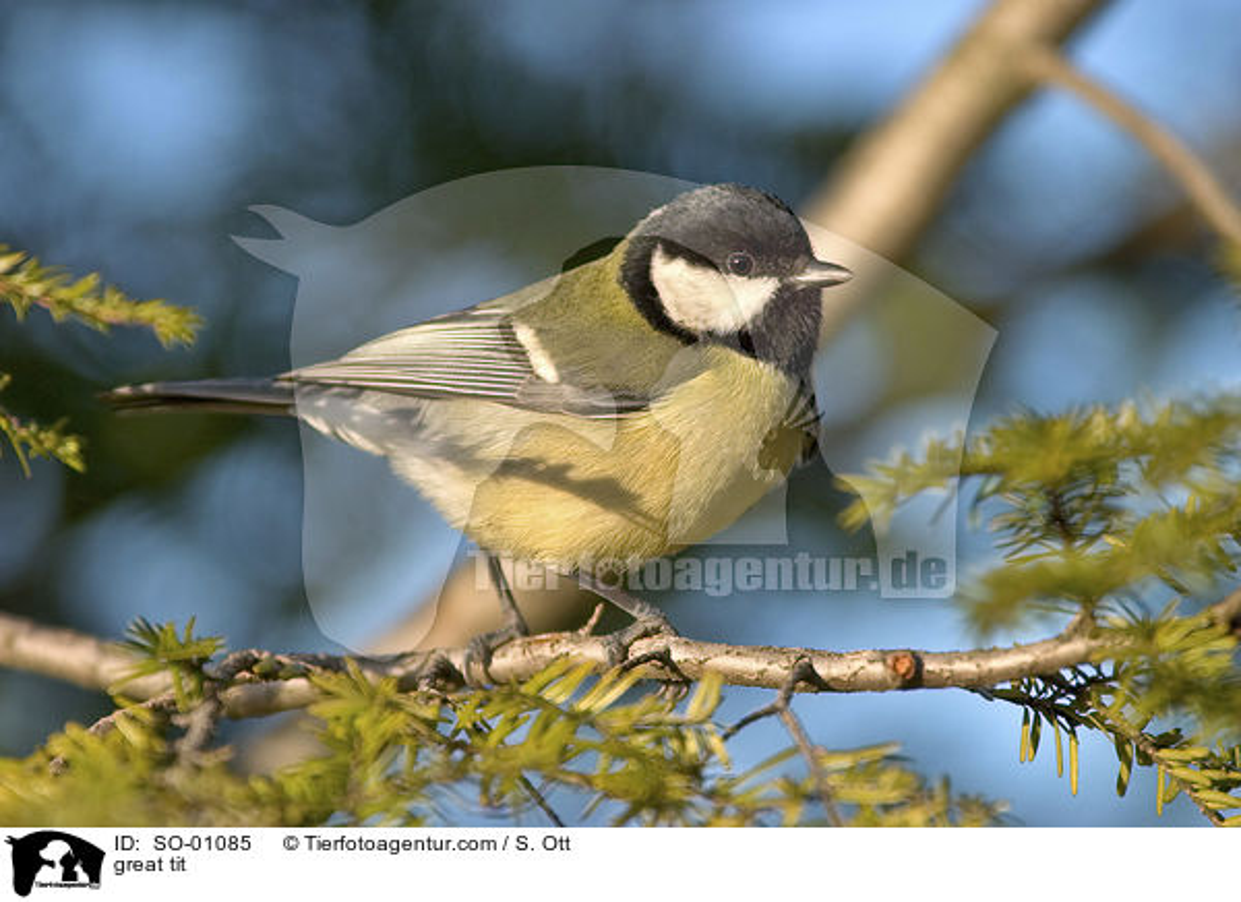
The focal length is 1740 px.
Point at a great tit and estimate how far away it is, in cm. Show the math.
Position in the image: (586, 396)
Edges: (114, 402), (815, 340)
Apparent span = √((815 - 114)² + (402 - 340)²) = 704 px
Actual span ≈ 12.3 cm
Distance from the camera = focal length · actual span / apparent span = 1740 · 12.3 / 704 = 30.4 cm
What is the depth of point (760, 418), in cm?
29.7
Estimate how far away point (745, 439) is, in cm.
29.4
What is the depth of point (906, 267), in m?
0.347
